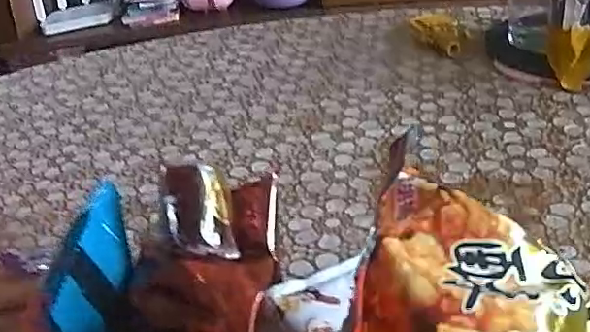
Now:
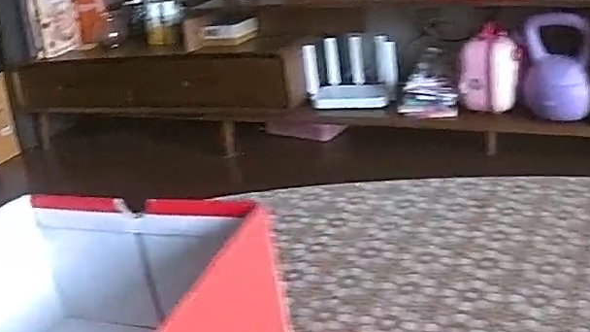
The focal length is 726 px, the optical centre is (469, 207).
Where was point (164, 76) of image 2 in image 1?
out of view
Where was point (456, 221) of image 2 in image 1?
[72, 93]
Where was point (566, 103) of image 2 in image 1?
out of view
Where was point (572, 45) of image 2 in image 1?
out of view
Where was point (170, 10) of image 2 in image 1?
out of view
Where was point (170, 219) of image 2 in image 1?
out of view
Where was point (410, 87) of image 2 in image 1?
out of view
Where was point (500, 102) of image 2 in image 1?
out of view
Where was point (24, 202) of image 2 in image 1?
out of view
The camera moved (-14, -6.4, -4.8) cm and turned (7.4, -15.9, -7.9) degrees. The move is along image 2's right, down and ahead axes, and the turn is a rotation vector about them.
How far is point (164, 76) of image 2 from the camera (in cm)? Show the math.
In image 1: out of view, so can't triangulate
Depth by eye ≈ 200.1 cm
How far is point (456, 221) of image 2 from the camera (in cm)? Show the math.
In image 1: (72, 93)
Lens distortion: too large to triangulate
Depth by eye ≈ 62.6 cm
